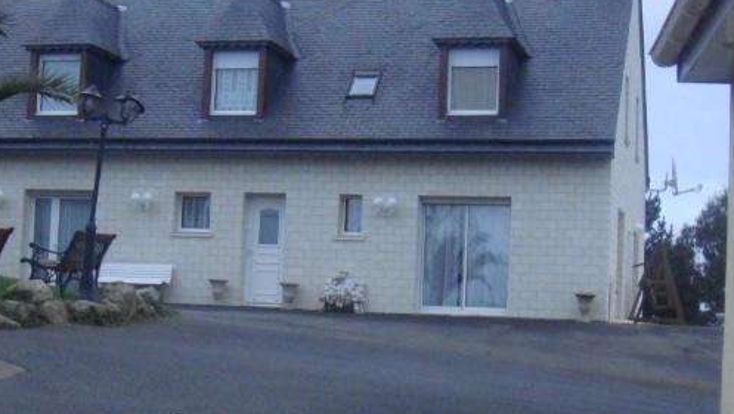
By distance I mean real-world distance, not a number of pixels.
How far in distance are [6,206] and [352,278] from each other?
24.4 feet

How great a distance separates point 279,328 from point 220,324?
0.88 meters

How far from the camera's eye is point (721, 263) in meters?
53.6

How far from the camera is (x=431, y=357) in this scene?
17.8 meters

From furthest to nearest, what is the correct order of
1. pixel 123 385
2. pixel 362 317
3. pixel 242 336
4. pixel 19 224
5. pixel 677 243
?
pixel 677 243, pixel 19 224, pixel 362 317, pixel 242 336, pixel 123 385

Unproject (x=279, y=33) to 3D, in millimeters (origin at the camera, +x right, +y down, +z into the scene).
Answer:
(-1699, -3379, 30727)

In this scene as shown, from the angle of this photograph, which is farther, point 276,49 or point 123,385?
point 276,49

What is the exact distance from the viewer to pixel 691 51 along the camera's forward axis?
35.7 ft

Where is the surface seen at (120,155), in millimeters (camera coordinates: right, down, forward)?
(-4748, -985, 30155)

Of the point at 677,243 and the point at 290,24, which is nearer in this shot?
the point at 290,24

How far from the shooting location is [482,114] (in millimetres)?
28596

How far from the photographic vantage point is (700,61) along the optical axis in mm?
10872

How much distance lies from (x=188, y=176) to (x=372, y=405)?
19.0m

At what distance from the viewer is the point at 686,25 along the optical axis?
10.4 metres

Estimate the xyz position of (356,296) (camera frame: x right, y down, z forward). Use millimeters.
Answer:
(-184, 1571, 27735)

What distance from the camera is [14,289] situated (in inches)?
655

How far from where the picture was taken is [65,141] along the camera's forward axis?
1187 inches

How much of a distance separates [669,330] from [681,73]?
547 inches

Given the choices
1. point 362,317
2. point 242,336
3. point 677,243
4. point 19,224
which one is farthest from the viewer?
point 677,243

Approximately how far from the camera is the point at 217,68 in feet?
99.5

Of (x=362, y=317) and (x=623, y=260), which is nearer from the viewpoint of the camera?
(x=362, y=317)

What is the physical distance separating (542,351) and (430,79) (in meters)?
9.88

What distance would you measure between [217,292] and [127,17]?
7221mm
